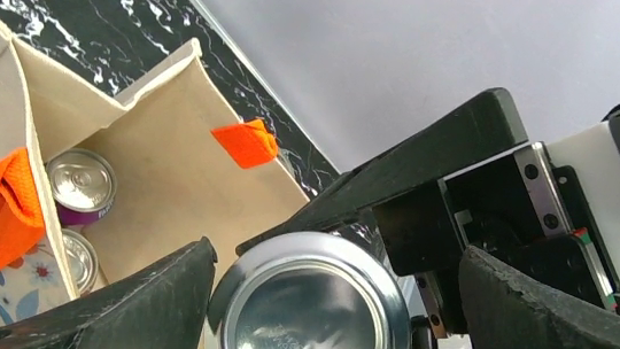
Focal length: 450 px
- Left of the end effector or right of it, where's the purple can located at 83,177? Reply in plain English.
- Relative to the gripper, the purple can located at 83,177 is on the left.
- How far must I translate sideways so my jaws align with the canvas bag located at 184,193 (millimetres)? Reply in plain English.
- For the fingers to line up with the canvas bag located at 184,193, the hand should shift 135 millimetres to the left.
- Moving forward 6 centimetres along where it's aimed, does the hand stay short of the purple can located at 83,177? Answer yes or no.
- Yes.
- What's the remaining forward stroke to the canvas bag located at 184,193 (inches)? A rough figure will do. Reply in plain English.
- The along-axis distance from the fingertips to the canvas bag located at 184,193 works out to 7 inches.
